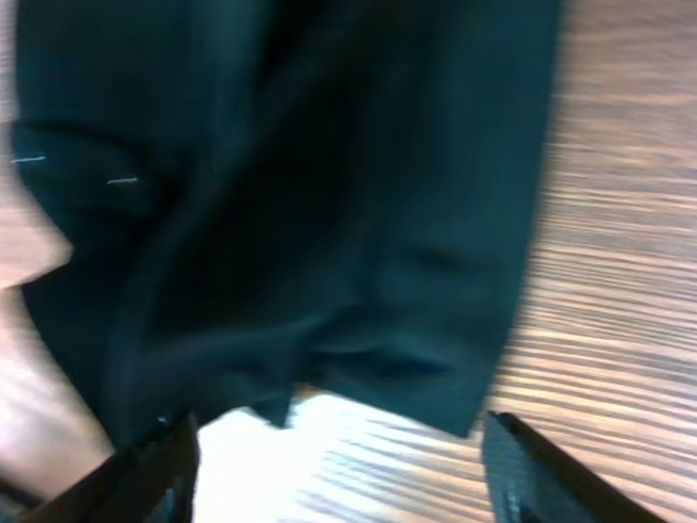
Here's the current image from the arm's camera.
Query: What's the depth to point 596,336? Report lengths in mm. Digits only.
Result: 158
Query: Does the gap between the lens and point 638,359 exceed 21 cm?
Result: nope
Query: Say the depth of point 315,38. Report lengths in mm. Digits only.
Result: 155
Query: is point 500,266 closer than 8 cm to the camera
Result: nope
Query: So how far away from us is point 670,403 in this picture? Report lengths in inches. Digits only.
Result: 6.0
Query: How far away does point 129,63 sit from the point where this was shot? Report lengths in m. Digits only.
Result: 0.184
